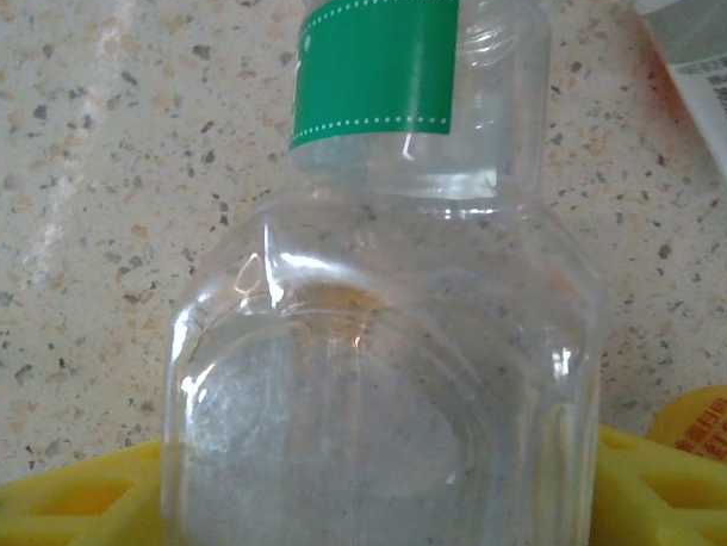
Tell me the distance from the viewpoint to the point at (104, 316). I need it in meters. approx. 0.103 m
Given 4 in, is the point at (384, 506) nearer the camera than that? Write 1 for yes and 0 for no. 1
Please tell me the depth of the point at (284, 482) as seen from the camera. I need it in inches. approx. 2.5 in
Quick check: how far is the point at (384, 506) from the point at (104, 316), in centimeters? approx. 7.6 cm
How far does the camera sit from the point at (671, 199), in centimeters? approx. 11.4 cm
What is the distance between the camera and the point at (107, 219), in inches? approx. 3.9 in
